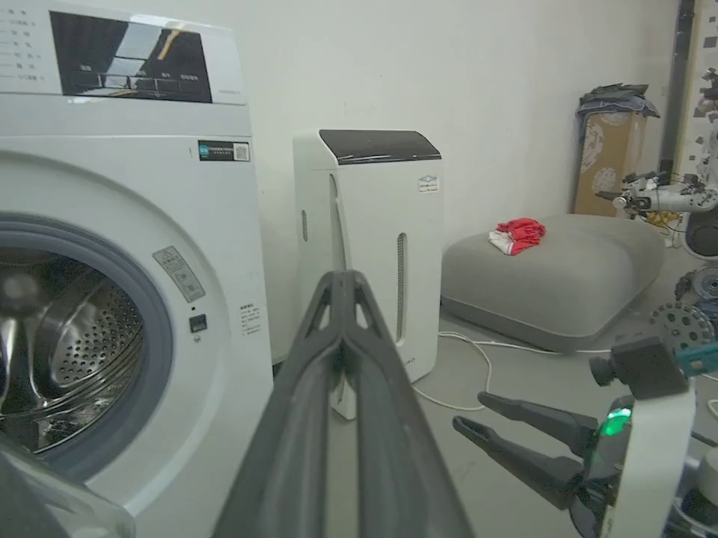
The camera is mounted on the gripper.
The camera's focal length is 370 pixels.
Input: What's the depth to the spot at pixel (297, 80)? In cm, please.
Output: about 100.3cm
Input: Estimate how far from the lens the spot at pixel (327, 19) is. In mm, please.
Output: about 1007mm
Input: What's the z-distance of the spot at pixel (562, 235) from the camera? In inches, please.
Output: about 56.3in
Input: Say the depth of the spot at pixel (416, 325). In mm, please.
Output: about 1059mm
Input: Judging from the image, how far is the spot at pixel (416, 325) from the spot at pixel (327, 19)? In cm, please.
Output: about 91.3cm
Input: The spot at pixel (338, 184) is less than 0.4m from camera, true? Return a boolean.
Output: false
